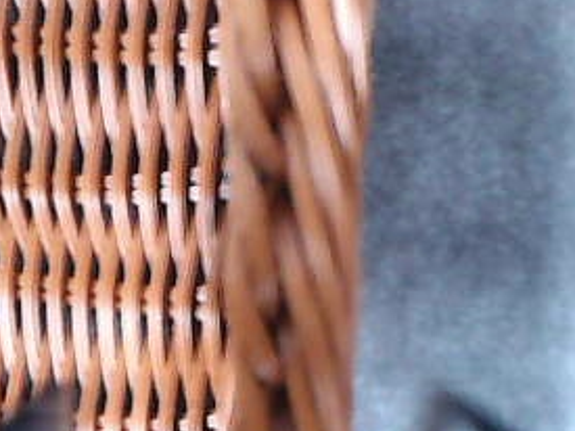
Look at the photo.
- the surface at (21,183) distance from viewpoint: 178mm
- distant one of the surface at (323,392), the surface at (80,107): the surface at (80,107)
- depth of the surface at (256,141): 98mm
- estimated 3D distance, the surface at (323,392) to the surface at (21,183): 96mm
